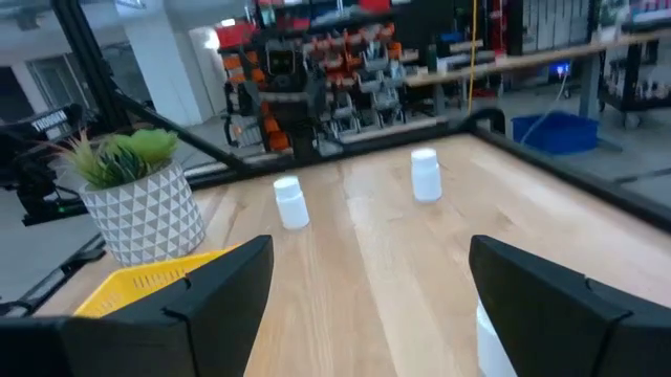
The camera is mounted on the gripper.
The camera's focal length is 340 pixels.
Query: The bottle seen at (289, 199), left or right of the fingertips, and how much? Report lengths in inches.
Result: 3.0 in to the left
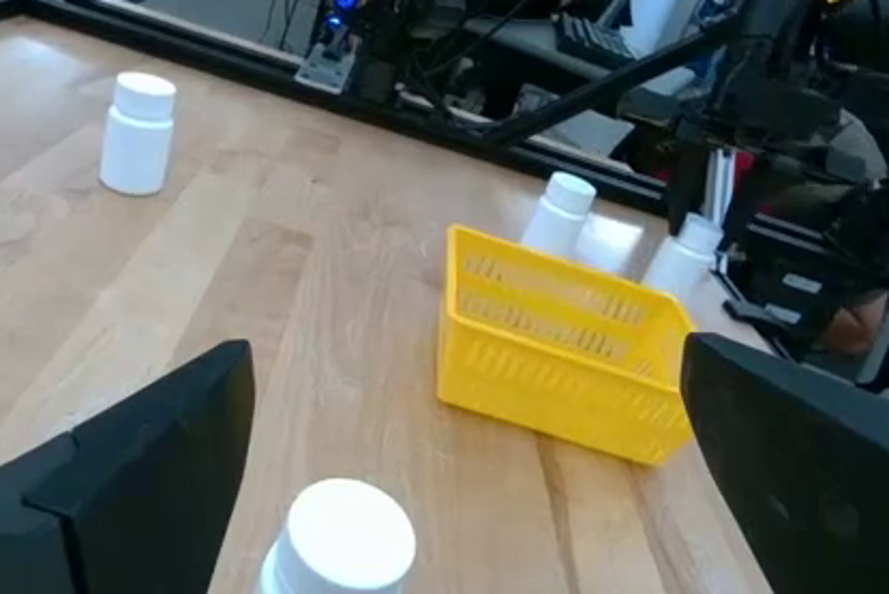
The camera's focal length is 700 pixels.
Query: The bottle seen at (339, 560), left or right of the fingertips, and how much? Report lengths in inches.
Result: 1.0 in to the left
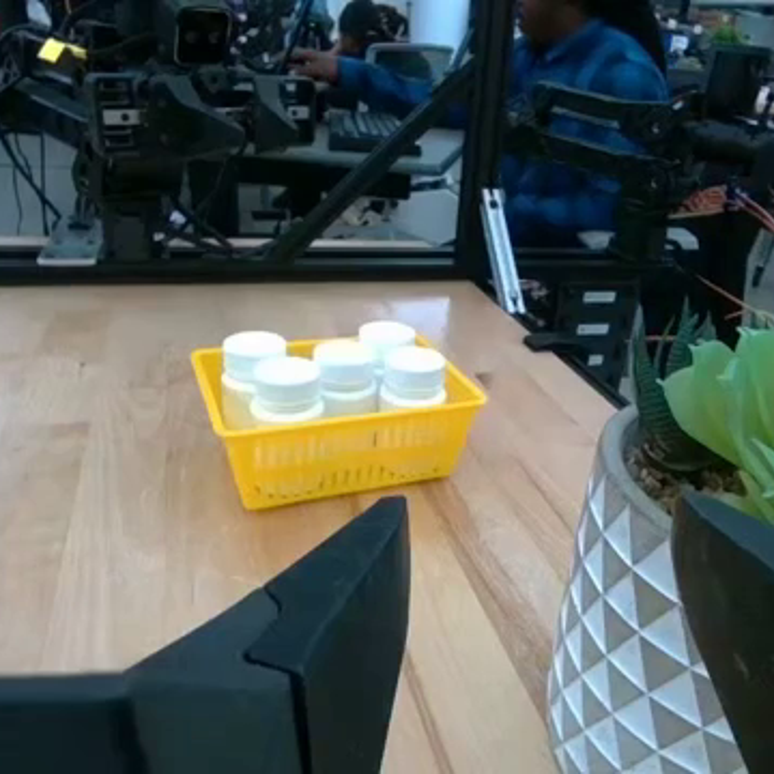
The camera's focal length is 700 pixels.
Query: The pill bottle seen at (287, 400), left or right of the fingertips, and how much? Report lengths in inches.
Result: 4.3 in to the left
